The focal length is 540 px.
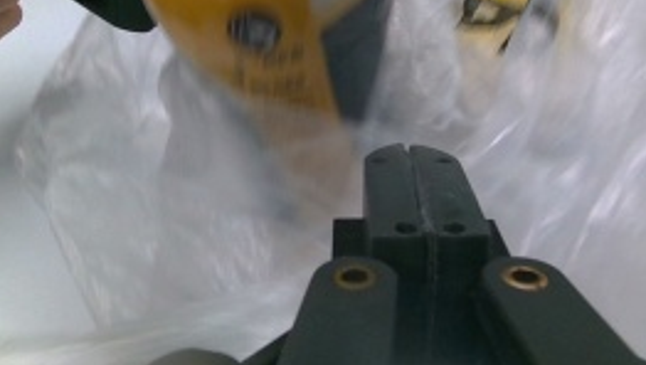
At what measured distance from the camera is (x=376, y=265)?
0.071 meters

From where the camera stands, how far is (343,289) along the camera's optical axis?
6.7 centimetres

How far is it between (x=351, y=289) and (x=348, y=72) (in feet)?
0.242

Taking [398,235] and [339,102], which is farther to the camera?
[339,102]

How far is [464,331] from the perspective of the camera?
77 millimetres

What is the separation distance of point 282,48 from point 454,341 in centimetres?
7.2

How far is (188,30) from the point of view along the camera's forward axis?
117 mm

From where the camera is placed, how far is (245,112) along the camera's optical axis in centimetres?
13.8

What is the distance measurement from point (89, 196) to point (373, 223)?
20.9 cm

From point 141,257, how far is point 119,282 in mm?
12

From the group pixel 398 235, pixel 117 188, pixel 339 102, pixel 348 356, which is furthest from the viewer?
pixel 117 188

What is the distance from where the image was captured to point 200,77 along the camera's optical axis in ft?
0.438

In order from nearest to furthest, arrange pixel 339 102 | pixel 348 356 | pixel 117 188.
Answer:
pixel 348 356
pixel 339 102
pixel 117 188

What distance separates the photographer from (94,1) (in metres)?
0.188

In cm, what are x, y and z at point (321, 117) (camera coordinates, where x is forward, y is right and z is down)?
(12.3, 0.0, -1.5)

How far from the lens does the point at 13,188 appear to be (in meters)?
0.280

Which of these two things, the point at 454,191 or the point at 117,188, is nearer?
the point at 454,191

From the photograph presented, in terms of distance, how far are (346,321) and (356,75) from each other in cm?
7.4

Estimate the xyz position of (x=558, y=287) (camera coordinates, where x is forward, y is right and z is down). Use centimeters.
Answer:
(6.4, 2.9, 1.3)

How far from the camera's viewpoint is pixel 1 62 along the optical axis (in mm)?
372

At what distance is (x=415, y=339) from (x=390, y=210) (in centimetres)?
2.0

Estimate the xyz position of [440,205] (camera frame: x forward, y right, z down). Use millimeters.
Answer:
(85, 19, 4)

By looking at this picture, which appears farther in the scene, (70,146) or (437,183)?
(70,146)
